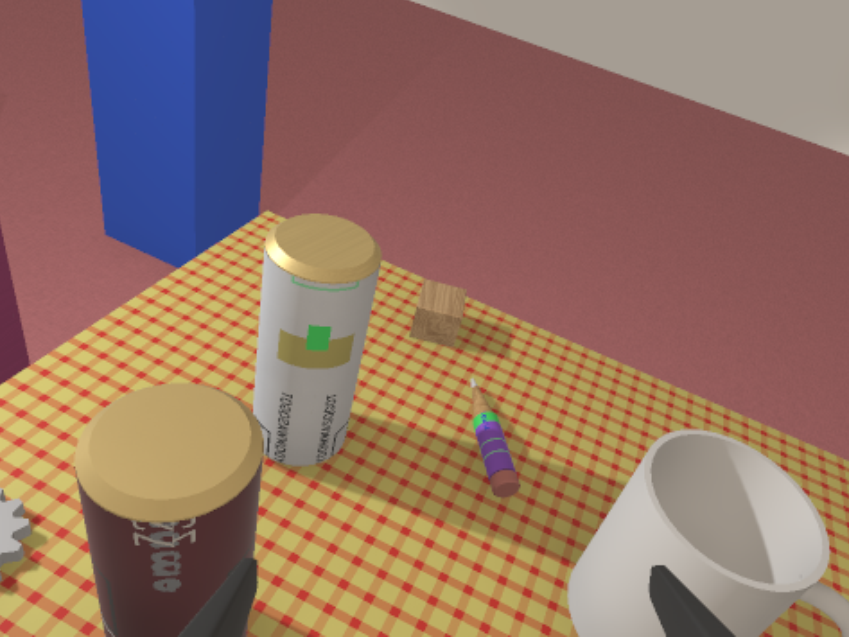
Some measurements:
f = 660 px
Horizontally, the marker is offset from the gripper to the right.
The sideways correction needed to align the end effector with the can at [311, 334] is 6 centimetres to the left.
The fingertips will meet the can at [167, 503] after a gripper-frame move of 8 centimetres to the left, 0 centimetres up and 3 centimetres forward.
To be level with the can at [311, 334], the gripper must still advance 15 centimetres.
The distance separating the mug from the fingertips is 23 centimetres.
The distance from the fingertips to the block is 30 centimetres.
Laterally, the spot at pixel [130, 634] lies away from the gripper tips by 11 centimetres to the left.
